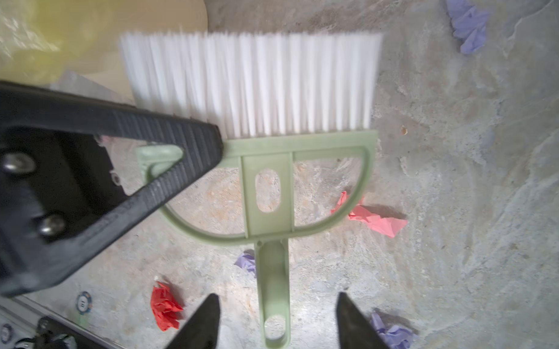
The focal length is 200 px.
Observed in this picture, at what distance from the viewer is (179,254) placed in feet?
1.10

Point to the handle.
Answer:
(273, 276)

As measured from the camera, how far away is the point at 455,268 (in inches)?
9.45

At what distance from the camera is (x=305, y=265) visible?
0.924ft

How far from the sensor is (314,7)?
1.104 feet

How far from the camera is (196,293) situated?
1.037 feet

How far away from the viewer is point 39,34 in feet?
0.60

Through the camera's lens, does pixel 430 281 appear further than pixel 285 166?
Yes

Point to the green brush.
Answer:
(267, 162)

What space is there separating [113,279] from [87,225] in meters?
0.41

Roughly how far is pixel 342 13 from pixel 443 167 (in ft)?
0.82

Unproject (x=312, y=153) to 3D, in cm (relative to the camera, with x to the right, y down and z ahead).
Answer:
(1.5, -0.8, 9.6)

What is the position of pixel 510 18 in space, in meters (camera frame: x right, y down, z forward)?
(0.271, -0.171, 0.268)

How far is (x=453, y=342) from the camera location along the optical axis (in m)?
0.23

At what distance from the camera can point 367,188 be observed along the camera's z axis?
277 mm

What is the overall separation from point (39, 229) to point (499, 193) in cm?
37.7

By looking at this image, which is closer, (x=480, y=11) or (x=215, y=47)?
(x=215, y=47)

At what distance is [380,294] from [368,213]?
0.321 feet

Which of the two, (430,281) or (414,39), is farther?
(414,39)
